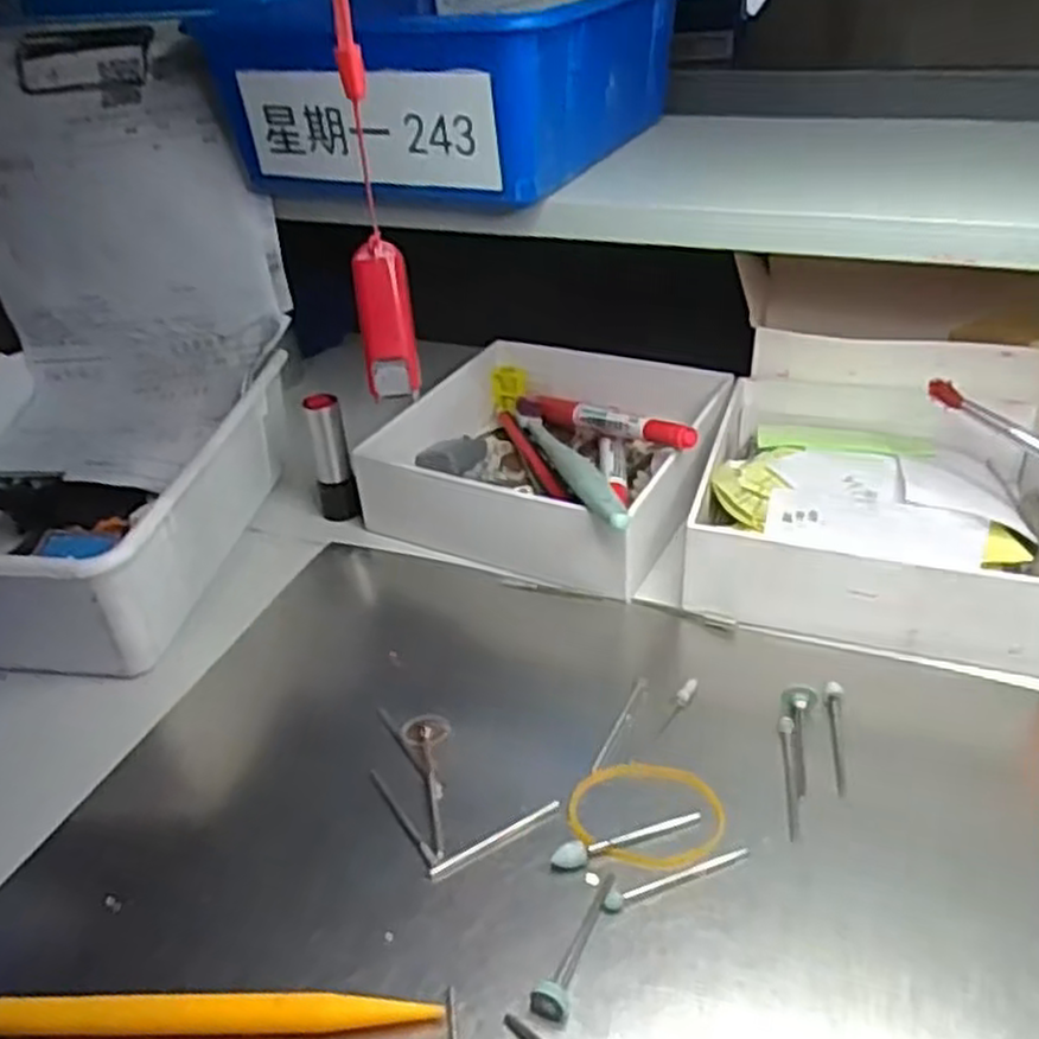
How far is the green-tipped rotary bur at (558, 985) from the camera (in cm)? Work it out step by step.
Edges: (607, 872), (553, 1025)
Real span across the line of sight ≈ 4.3 cm
Apparent span = √((607 - 553)² + (1025 - 872)²) = 162 px
Focal length ≈ 920 px
Distance = focal length × real span / apparent span = 920 × 4.3 / 162 = 24.4 cm
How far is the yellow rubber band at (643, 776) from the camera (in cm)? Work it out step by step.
Edges: (566, 804), (725, 831)
Real span across the line of sight ≈ 4.9 cm
Apparent span = √((725 - 566)² + (831 - 804)²) = 161 px
Distance = focal length × real span / apparent span = 920 × 4.9 / 161 = 28.0 cm
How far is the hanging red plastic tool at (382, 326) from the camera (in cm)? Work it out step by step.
Edges: (374, 234), (396, 398)
Real span across the line of sight ≈ 4.9 cm
Apparent span = √((396 - 374)² + (398 - 234)²) = 165 px
Distance = focal length × real span / apparent span = 920 × 4.9 / 165 = 27.3 cm
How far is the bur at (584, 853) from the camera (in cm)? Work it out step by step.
Edges: (551, 868), (697, 812)
Real span across the line of sight ≈ 4.6 cm
Apparent span = √((697 - 551)² + (868 - 812)²) = 156 px
Distance = focal length × real span / apparent span = 920 × 4.6 / 156 = 27.1 cm
